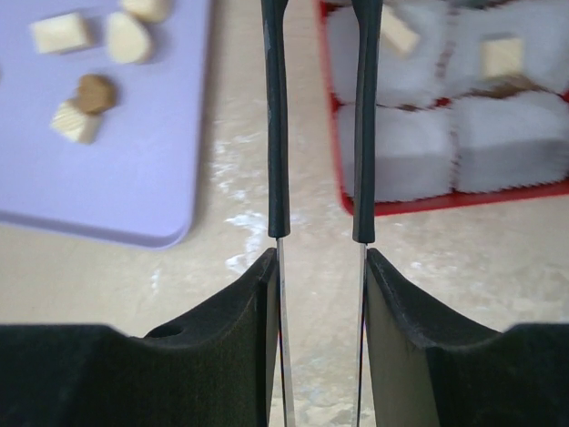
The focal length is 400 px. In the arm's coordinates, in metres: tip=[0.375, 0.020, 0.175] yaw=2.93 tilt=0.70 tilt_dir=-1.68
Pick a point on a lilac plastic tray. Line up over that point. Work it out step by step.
Lilac plastic tray: pixel (143, 172)
Where the gripper would land: (342, 194)
Gap right in the image ≈ -0.159 m
Gap up in the image ≈ 0.016 m
Image right, in the arm's axes = (cos(yaw), sin(yaw)) = (cos(2.93), sin(2.93)) = (-0.978, 0.210)
Image up, in the arm's axes = (-sin(yaw), cos(yaw)) = (-0.210, -0.978)
Move = gap right × image right + gap up × image up = -0.159 × (-0.978, 0.210) + 0.016 × (-0.210, -0.978) = (0.152, -0.049) m
Target = tip + move = (0.375, 0.020) + (0.152, -0.049) = (0.527, -0.029) m
Distance to move = √(0.152² + (-0.049)²) = 0.160 m
Lined up to begin with (within 0.02 m)? 0.160 ≥ 0.02, so no
